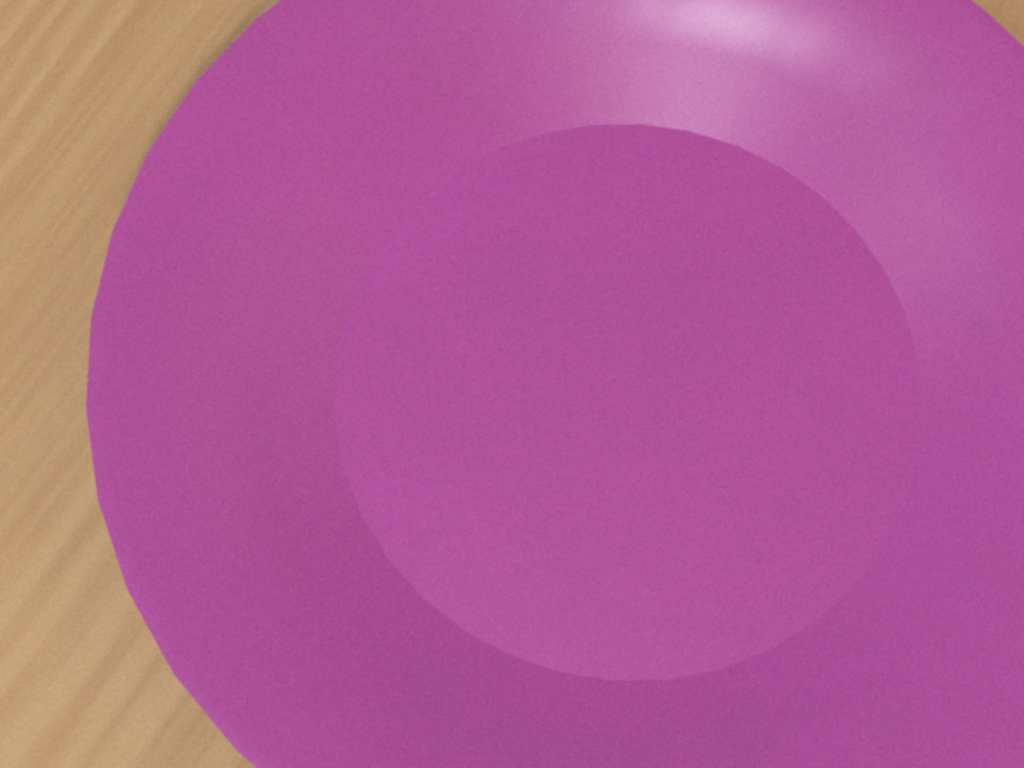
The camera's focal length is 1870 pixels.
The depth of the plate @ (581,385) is 0.324 m.
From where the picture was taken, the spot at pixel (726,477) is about 0.318 m away.
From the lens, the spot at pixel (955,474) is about 0.316 m away.
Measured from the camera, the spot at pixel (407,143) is 0.334 m away.
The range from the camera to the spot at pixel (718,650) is 0.308 m.
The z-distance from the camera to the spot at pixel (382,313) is 0.328 m.
